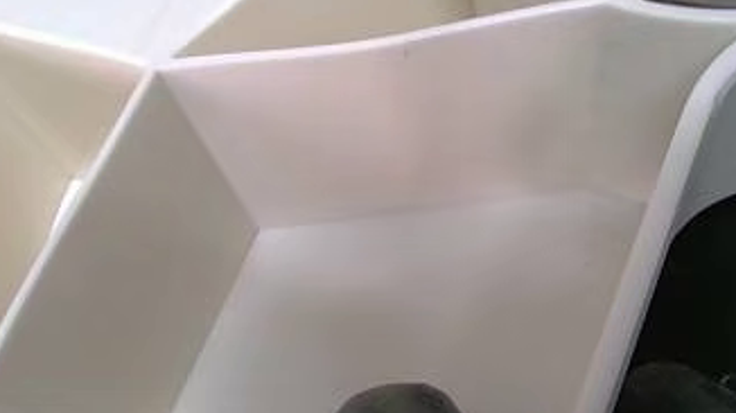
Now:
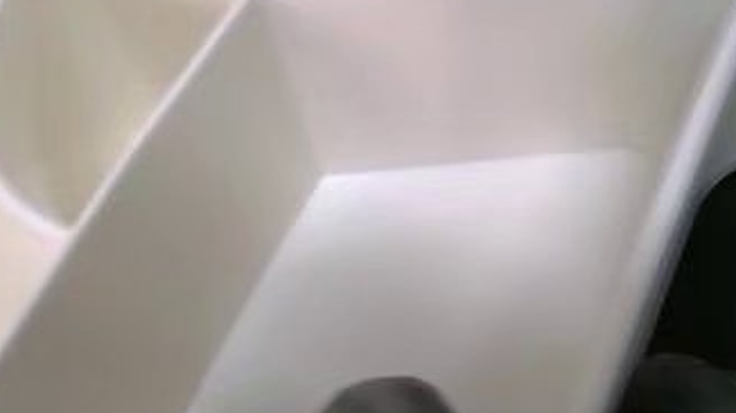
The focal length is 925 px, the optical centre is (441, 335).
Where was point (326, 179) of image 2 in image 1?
[265, 233]
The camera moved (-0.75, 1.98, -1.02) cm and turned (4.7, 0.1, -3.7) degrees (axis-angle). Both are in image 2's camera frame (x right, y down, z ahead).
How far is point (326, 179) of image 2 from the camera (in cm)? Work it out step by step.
In image 1: (265, 233)
Lens distortion: small
Without the rotation = (265, 233) rotated by (-4.7, -0.1, 3.7) degrees = (269, 298)
Shift in y = 298 - 179 = 119 px
Pixels from centre = 298 - 335 = -37 px
Depth = (focal length * move down - pixels from centre * move ahead) / shift = (925 * 1.98 - (-37) * (-1.02)) / 119 = (1831.5 - 37.74) / 119 = 1793.76 / 119 = 15.1 cm
